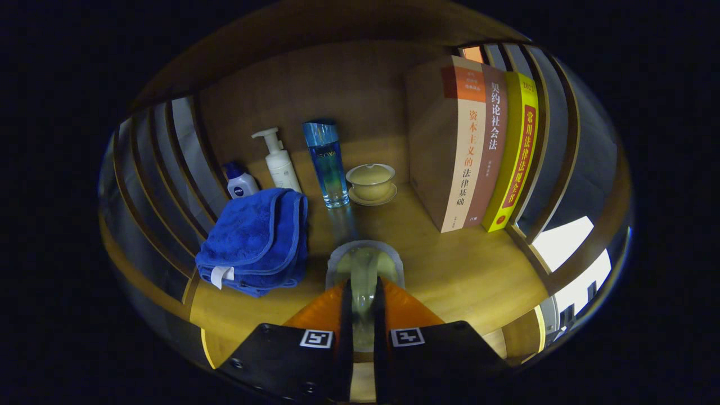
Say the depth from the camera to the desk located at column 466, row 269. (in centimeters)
20.7 cm
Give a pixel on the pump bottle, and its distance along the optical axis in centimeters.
column 279, row 162, 31.2 cm
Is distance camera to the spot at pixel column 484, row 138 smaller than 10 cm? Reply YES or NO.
NO
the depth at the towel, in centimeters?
20.1 cm
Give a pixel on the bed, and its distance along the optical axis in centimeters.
can't see any bed
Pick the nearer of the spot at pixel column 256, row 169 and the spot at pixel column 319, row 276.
the spot at pixel column 319, row 276
